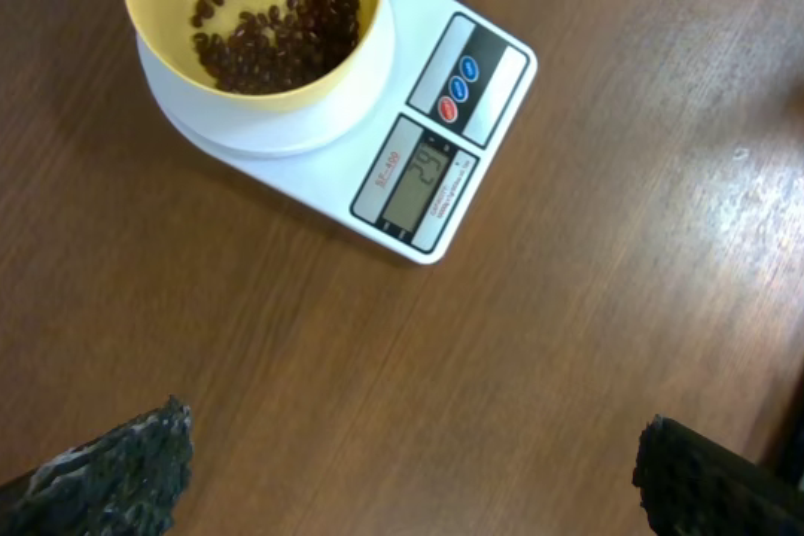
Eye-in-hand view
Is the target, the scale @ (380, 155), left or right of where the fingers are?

left

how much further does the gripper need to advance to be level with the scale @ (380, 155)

21.5 cm

